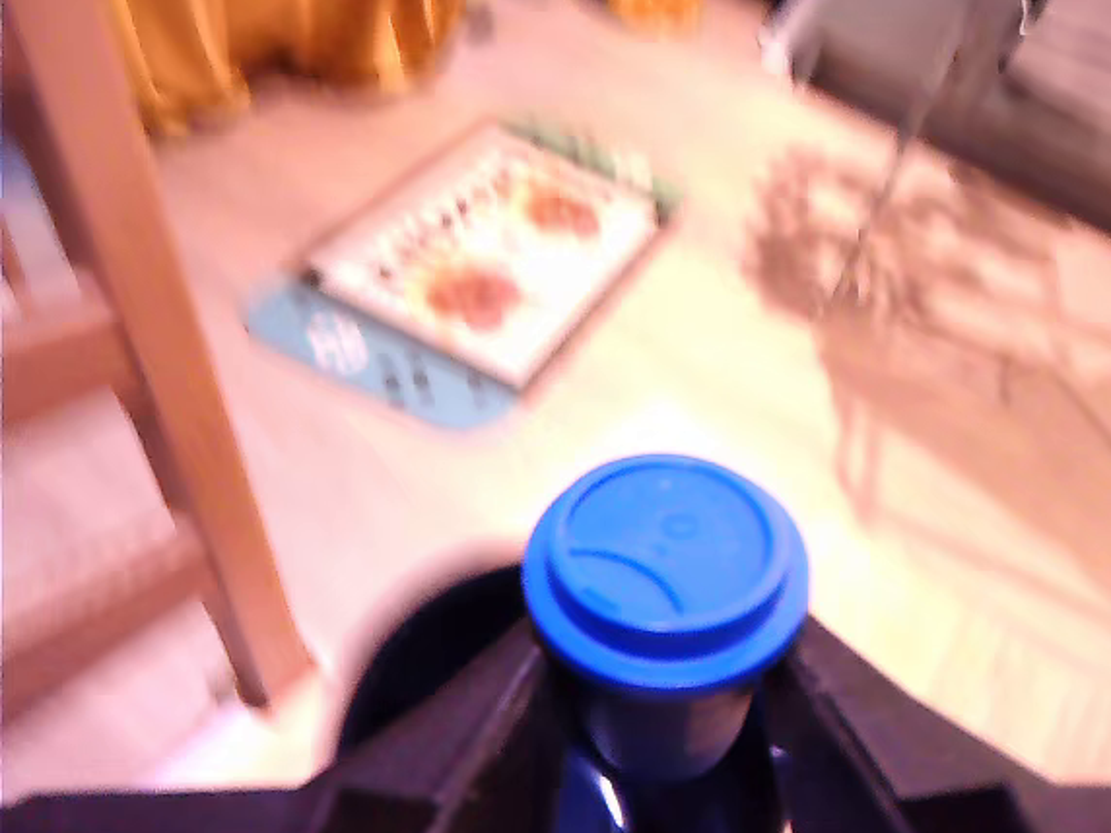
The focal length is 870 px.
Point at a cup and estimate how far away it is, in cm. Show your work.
Location: (663, 569)
Endpoints: (532, 536), (761, 671)
Apparent size = sqrt((761 - 532)**2 + (671 - 536)**2) = 266 px
Actual size ~ 3.3 cm
Distance from the camera = focal length * actual size / apparent size = 870 * 3.3 / 266 = 10.8 cm
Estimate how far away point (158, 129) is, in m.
1.470
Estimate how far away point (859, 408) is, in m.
1.401
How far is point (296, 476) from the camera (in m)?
1.075
